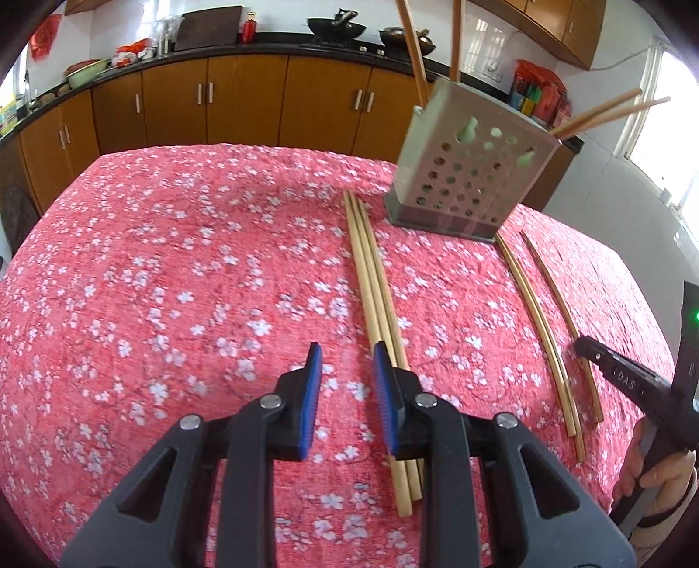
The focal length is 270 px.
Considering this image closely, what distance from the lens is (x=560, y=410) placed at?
144mm

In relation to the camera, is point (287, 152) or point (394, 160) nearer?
point (287, 152)

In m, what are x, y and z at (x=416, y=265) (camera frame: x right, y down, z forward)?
(0.054, -0.016, 0.209)

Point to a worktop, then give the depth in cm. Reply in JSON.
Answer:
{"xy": [174, 261], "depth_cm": 16.1}

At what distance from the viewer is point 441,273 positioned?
8.22 inches

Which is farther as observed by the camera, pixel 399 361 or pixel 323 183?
pixel 323 183

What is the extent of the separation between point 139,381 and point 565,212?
212.9 cm

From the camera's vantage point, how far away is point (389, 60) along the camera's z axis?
0.86 metres

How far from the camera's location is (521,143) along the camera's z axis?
0.539 feet

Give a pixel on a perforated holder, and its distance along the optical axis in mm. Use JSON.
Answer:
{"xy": [462, 184], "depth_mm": 204}

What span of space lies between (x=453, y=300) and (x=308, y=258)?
0.11m

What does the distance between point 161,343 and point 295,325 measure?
0.268 feet

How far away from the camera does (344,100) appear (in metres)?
1.00

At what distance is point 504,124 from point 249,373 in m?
0.24

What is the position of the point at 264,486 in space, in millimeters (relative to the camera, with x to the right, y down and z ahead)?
(-19, 45, 45)

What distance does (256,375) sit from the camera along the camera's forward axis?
12.8cm

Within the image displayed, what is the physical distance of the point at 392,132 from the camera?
45.41 inches

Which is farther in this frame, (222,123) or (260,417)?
(222,123)

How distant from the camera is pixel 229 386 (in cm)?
12.1
